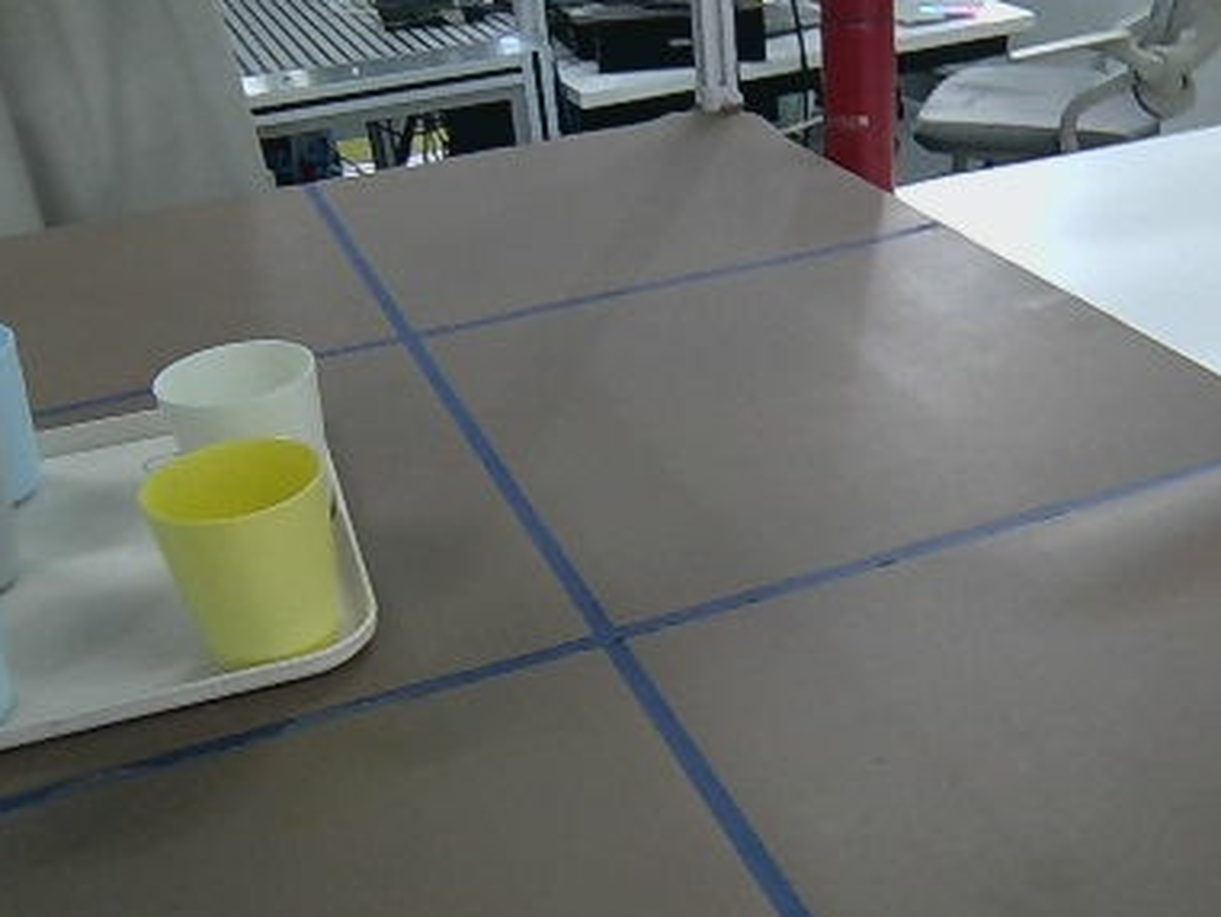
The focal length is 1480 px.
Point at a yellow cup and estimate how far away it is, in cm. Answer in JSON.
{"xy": [241, 508], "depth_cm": 65.2}
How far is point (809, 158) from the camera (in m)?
1.253
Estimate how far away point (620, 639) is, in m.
0.658
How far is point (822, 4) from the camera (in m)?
1.261
